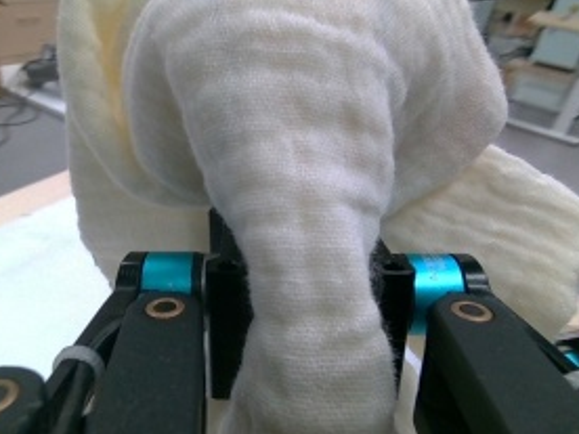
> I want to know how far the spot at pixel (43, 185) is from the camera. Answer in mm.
488 mm
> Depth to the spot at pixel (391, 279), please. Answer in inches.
3.4 in
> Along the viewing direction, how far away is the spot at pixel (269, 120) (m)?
0.072 m
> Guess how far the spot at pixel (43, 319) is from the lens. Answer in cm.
32.1 cm
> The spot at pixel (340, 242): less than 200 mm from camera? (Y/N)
Y
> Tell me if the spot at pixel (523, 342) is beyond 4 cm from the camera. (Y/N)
Y
